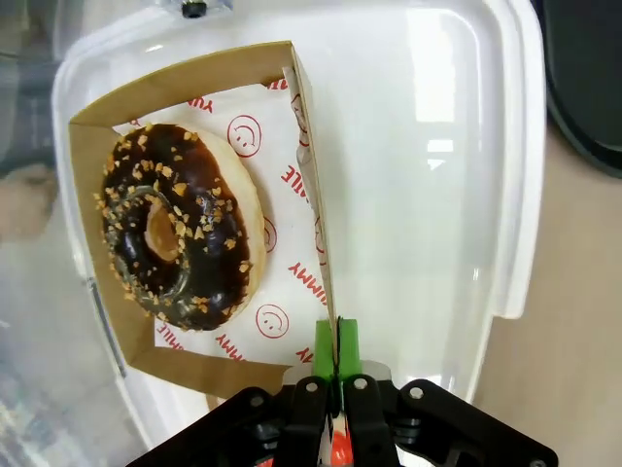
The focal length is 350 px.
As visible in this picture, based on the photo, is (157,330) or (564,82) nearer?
(564,82)

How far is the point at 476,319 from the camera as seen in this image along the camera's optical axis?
182 mm

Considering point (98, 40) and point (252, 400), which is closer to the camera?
point (252, 400)

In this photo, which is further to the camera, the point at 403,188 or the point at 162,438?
the point at 162,438

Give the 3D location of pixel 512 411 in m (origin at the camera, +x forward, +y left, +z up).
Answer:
(0.206, -0.139, -0.114)

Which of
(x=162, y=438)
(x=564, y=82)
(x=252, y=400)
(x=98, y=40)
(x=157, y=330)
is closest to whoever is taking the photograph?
(x=252, y=400)

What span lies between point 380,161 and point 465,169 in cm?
4.3

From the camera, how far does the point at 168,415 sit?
300mm

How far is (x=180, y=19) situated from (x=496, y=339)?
261 millimetres

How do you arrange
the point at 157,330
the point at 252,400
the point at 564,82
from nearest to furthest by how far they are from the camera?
1. the point at 252,400
2. the point at 564,82
3. the point at 157,330

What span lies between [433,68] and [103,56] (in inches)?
8.06

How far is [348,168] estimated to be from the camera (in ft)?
0.58

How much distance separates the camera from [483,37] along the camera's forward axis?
0.13 meters

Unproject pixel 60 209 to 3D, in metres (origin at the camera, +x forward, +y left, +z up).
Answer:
(0.222, 0.201, 0.033)

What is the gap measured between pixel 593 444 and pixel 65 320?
1.520ft

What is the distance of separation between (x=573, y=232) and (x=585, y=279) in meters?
0.03

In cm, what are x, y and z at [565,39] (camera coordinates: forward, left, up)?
(12.5, -12.8, 11.0)

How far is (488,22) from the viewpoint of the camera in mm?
127

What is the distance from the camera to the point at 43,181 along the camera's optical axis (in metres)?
0.20

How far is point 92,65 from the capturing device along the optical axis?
7.24 inches

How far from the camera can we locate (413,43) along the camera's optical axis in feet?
0.48

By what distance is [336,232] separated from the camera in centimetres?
19.1

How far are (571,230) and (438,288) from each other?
0.09 meters
